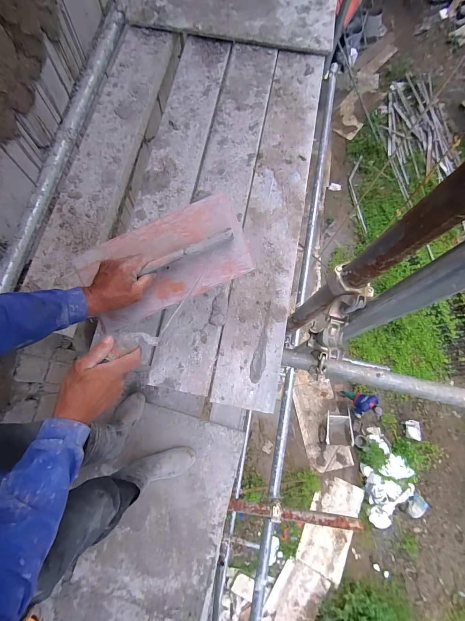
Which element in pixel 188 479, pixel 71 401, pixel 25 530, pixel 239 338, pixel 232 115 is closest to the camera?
pixel 25 530

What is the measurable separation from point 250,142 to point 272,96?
161 mm

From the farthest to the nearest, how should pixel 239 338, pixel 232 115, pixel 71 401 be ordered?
pixel 232 115
pixel 239 338
pixel 71 401

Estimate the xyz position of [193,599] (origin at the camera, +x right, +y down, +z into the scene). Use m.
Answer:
(-0.139, 1.006, 0.945)

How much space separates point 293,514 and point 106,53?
65.60 inches

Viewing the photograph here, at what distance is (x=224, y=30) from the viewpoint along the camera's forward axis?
85.5cm

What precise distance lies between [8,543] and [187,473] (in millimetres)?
881

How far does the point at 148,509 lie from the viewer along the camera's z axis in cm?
103.3

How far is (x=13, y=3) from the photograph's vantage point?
766mm

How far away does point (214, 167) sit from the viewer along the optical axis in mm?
795

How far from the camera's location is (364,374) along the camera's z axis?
28.11 inches

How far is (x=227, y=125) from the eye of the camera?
2.698 ft

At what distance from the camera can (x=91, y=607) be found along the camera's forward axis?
946 millimetres

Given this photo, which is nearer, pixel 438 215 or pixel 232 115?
pixel 438 215

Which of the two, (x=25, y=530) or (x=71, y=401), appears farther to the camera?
(x=71, y=401)

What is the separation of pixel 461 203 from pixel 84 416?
503 mm

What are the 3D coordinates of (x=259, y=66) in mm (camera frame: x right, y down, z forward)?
(74, -702, 869)

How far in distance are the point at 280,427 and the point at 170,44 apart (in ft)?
4.548

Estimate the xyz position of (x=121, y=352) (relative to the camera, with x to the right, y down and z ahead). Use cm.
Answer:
(-16.8, 6.5, 42.3)

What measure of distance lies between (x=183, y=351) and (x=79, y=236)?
1.315 feet

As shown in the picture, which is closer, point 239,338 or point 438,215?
point 438,215

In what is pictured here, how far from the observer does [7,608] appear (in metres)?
0.252

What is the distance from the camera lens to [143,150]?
1697mm
